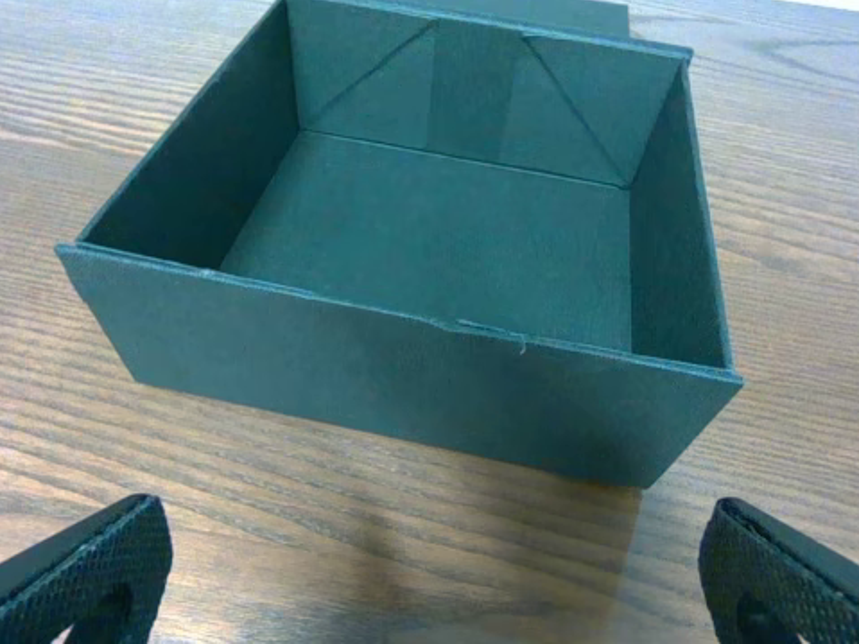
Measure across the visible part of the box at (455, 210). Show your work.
Physical span ~ 19.4 cm
Endpoints: (157, 145), (716, 268)
Span in the image = sqrt((716 - 157)**2 + (268 - 145)**2) = 572 px
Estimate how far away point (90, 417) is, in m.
0.224
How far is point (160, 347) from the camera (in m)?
0.203
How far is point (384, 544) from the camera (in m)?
0.202
